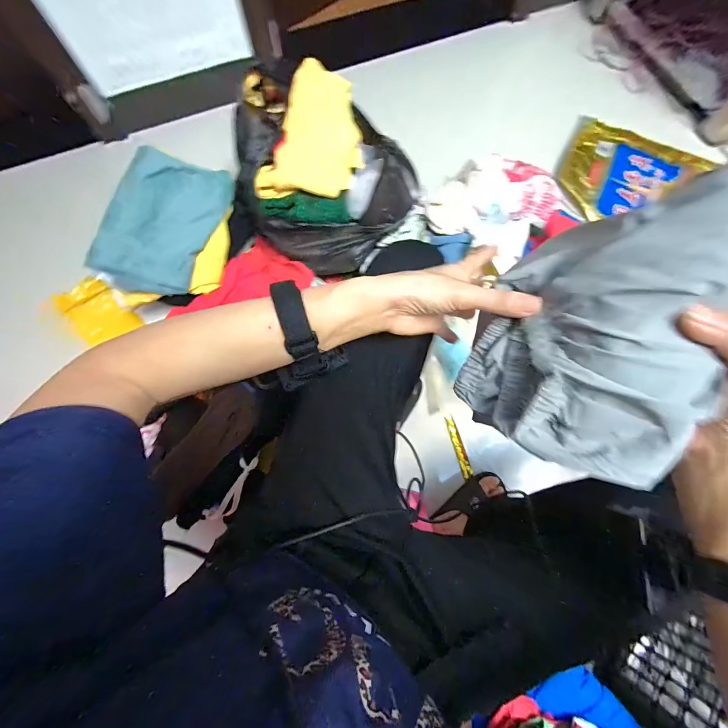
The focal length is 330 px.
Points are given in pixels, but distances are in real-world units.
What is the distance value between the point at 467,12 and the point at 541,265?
57.65 inches

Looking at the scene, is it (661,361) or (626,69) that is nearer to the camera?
(661,361)

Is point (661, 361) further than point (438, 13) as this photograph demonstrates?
No

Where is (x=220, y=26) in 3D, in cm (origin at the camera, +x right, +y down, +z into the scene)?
(-38.0, -89.2, 87.2)

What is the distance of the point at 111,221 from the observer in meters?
0.59

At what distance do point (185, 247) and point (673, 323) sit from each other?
69.8 cm

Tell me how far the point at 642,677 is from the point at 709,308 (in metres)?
0.69

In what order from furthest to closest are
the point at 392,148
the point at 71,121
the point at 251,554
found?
the point at 71,121 > the point at 392,148 > the point at 251,554

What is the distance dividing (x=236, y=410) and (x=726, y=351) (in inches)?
23.88

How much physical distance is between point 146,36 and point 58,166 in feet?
1.37

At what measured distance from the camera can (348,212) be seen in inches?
24.59

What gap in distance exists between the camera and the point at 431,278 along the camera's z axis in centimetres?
27.3

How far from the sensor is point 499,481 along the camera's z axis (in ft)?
2.25

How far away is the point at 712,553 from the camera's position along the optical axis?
0.22 m

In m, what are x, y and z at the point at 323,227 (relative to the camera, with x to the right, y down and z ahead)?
(-0.078, -0.264, 0.639)

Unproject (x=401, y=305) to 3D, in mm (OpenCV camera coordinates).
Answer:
(32, -49, 275)

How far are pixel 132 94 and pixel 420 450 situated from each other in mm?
1216

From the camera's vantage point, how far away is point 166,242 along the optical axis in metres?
0.60

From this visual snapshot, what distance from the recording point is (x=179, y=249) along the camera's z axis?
613 mm

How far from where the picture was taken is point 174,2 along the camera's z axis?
801mm

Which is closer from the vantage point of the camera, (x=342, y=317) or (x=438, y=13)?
(x=342, y=317)

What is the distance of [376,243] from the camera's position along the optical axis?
0.66 metres

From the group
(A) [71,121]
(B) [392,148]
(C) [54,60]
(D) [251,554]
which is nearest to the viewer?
(D) [251,554]
